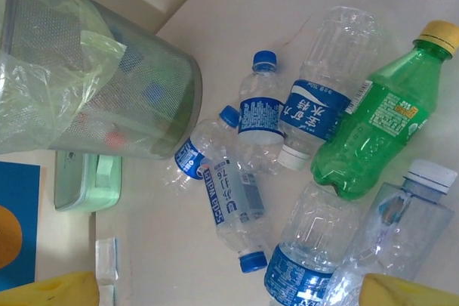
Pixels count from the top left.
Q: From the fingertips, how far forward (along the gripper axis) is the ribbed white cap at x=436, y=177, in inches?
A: around 5.2 inches
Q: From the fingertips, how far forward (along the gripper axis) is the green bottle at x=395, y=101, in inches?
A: around 6.7 inches
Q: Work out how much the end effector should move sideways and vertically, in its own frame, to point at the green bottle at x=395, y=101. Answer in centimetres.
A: 13.2 centimetres to the right, 2.3 centimetres up
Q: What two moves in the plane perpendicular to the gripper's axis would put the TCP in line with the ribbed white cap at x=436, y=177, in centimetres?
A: 15.8 centimetres to the right, 2.6 centimetres down
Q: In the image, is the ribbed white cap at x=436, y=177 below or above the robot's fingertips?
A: above
